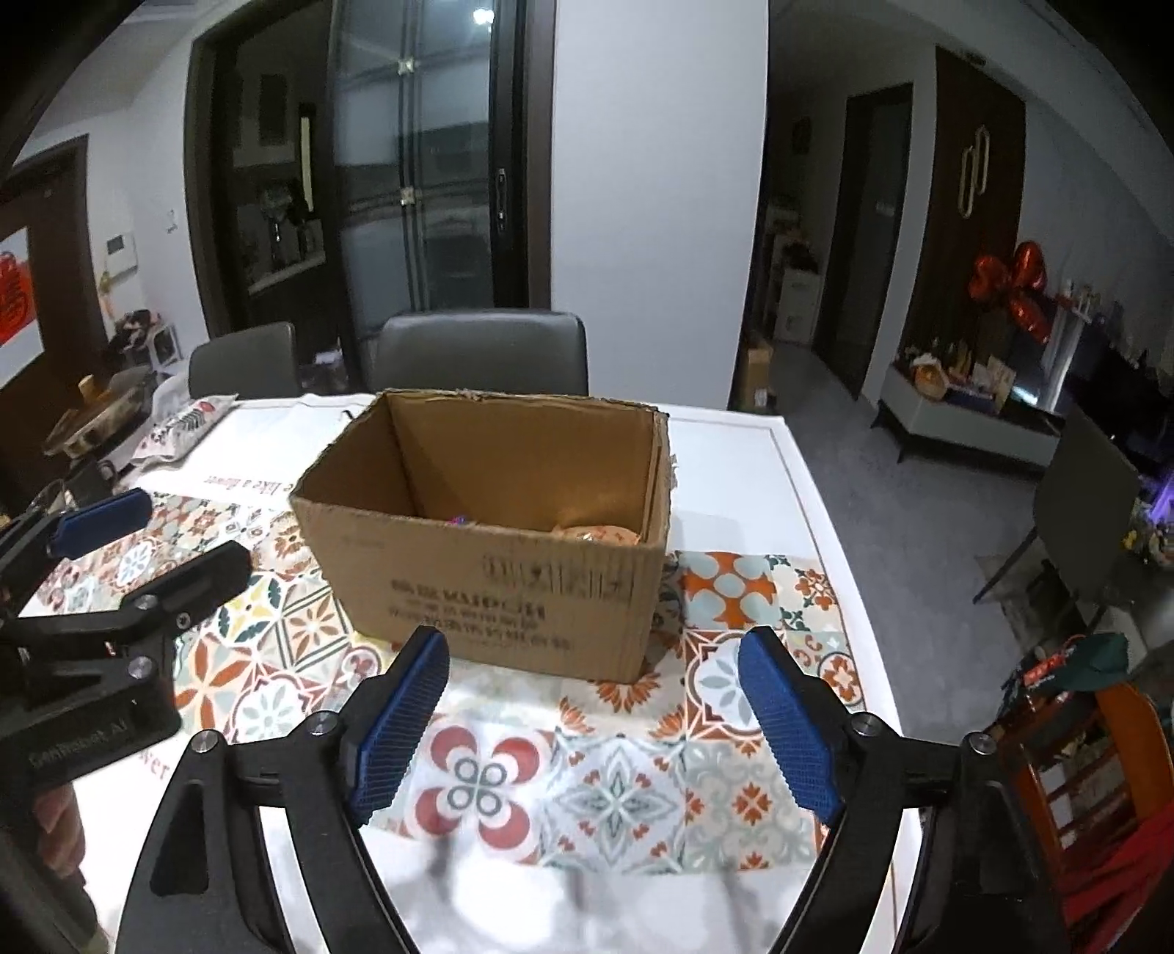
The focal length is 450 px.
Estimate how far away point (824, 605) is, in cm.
37.0
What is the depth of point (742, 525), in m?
0.456
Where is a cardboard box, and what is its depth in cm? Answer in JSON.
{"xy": [523, 597], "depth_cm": 25.3}
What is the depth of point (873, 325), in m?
2.196
